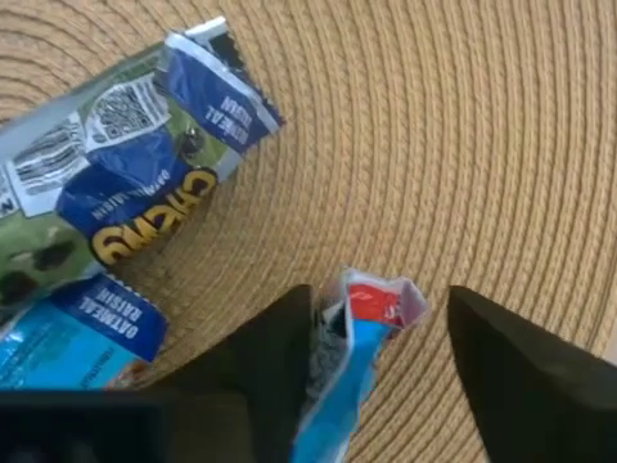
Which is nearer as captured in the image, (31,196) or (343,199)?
(31,196)

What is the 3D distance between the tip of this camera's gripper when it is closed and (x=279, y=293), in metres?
0.030

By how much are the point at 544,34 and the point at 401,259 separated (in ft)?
0.269

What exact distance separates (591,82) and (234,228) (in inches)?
4.75

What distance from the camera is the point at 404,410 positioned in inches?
5.11

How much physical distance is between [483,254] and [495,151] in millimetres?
32

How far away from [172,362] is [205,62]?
0.081m

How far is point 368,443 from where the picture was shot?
0.425ft

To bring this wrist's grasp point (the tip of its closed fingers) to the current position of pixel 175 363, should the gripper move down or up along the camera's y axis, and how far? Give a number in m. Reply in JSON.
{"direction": "down", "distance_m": 0.019}

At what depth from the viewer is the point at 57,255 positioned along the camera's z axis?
0.305ft

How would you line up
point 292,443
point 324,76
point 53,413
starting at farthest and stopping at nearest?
point 324,76, point 292,443, point 53,413

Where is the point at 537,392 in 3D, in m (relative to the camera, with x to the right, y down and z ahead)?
(0.036, 0.025, 0.062)

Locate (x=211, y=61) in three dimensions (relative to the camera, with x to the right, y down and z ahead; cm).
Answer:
(-2.1, -3.7, 9.1)

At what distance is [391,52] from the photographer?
0.118 m

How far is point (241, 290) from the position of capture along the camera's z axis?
0.120 metres

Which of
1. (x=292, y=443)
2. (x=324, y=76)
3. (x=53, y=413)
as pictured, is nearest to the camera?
(x=53, y=413)

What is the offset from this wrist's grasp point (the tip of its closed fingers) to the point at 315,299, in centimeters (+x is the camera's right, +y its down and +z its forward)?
(-1.6, 0.2, 1.4)

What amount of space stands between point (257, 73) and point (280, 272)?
0.182 feet

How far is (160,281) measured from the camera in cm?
11.8

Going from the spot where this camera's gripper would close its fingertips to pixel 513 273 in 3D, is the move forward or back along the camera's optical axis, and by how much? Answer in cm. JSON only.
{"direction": "forward", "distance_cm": 2.1}

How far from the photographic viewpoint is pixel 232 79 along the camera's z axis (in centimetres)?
9.4

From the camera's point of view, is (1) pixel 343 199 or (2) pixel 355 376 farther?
(1) pixel 343 199

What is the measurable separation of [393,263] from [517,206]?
43mm

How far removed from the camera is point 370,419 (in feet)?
0.423

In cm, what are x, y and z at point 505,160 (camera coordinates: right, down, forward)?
(6.2, -2.2, 12.5)

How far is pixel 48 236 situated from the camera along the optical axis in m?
0.091

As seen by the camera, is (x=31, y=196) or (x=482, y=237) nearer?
(x=31, y=196)
